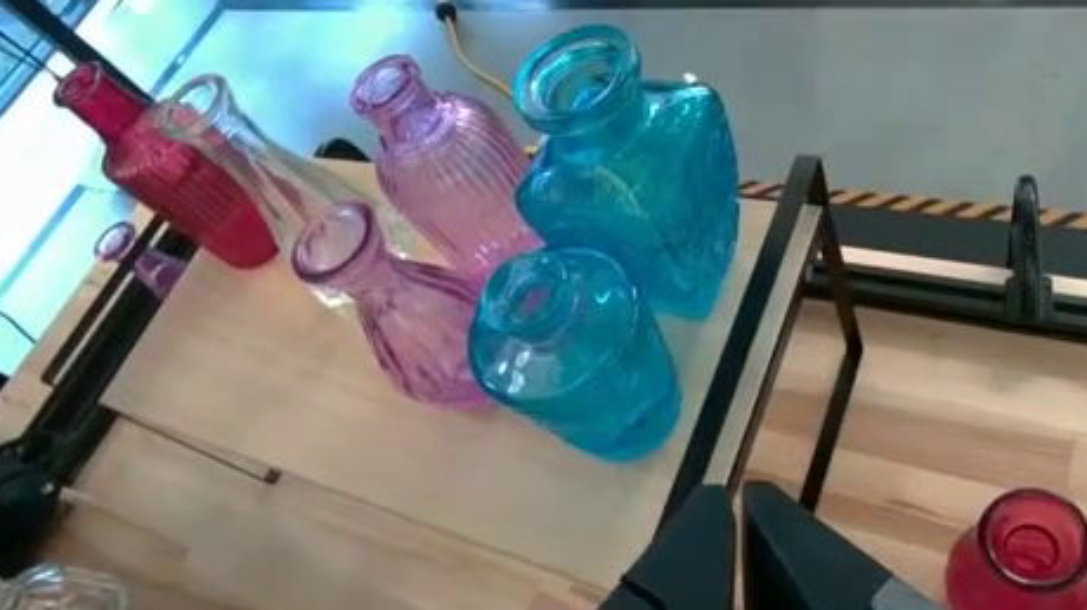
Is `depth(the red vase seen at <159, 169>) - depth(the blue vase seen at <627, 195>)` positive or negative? positive
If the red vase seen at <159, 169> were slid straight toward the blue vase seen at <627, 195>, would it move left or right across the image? right
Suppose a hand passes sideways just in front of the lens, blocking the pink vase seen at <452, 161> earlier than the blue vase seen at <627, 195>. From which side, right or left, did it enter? left
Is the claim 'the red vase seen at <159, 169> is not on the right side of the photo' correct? yes
